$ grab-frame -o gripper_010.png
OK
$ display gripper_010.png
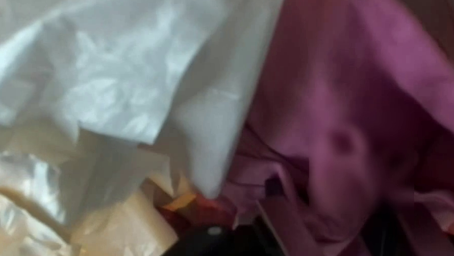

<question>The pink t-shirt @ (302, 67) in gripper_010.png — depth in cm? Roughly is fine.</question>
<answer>14 cm</answer>
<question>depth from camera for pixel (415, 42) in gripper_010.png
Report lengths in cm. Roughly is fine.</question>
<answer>12 cm</answer>
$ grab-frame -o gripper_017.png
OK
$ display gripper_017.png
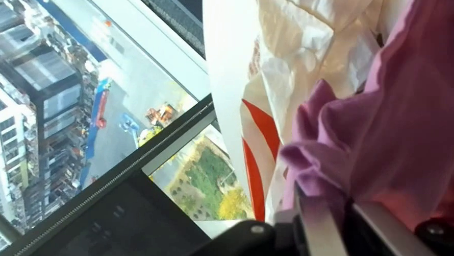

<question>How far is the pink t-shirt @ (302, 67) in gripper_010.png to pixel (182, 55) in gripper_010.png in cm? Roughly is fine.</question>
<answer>5 cm</answer>
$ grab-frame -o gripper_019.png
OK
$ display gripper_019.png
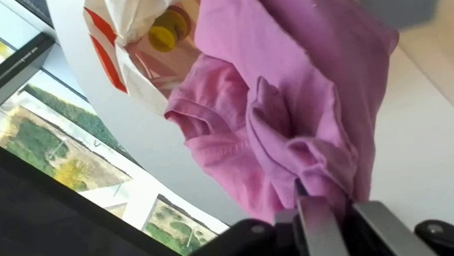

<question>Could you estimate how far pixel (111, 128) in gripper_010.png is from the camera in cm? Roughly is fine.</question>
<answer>13 cm</answer>
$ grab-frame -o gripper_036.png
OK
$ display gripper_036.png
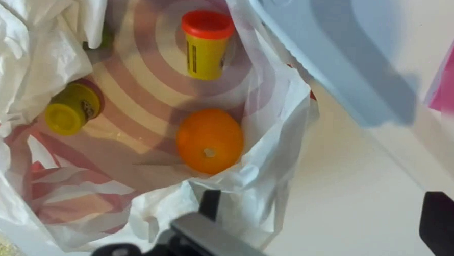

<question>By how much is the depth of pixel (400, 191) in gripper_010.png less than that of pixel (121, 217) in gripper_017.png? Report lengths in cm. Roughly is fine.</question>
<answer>96 cm</answer>
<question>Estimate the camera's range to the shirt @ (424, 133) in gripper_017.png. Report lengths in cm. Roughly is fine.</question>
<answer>16 cm</answer>
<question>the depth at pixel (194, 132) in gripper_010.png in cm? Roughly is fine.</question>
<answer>14 cm</answer>
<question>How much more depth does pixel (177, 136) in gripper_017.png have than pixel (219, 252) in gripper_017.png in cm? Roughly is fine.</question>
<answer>121 cm</answer>
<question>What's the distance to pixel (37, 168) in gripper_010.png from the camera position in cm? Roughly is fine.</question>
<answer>14 cm</answer>
